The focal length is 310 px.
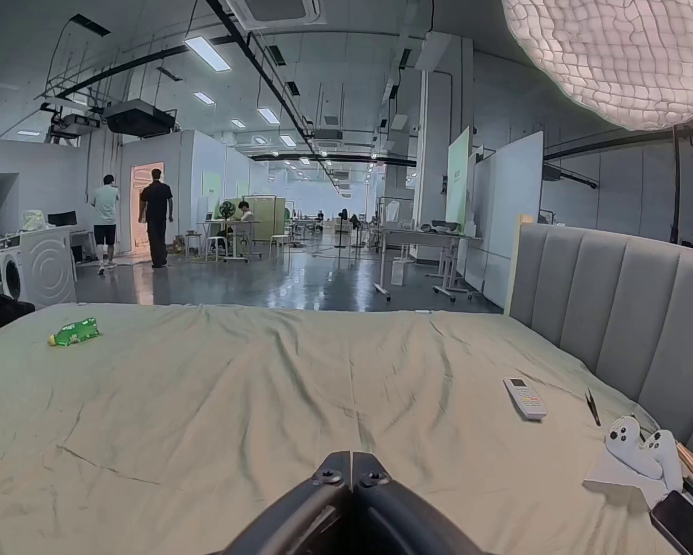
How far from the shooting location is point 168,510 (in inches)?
9.18

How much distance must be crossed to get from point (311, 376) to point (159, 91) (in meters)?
7.988

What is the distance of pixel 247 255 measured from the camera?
5.822 m

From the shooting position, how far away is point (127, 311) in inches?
36.30

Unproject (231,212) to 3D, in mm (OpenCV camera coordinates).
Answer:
(-2452, -1430, 6239)

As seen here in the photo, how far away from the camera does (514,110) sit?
6.023m

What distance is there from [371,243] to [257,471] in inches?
270.97

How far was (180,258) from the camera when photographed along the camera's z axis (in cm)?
574.2

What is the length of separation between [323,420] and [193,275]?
451.0 centimetres

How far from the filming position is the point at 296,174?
7176 mm

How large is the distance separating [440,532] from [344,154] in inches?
302.07

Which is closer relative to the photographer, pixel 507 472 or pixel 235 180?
pixel 507 472

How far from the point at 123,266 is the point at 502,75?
29.261 feet

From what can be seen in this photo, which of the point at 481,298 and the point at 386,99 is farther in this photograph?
the point at 386,99

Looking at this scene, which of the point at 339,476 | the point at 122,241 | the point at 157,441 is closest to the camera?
the point at 339,476

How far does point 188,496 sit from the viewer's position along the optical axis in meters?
0.261

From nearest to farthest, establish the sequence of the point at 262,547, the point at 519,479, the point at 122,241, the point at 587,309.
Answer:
the point at 262,547 → the point at 519,479 → the point at 587,309 → the point at 122,241

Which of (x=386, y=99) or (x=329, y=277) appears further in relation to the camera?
(x=386, y=99)

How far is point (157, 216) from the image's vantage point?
4616 millimetres

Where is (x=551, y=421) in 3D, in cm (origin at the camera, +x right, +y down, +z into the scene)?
(36.5, 24.0, 41.7)

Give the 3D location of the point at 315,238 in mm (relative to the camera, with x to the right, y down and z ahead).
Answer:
(-702, -890, 6889)

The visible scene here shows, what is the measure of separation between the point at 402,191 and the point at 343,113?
255.8 cm

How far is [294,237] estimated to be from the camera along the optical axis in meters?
6.859
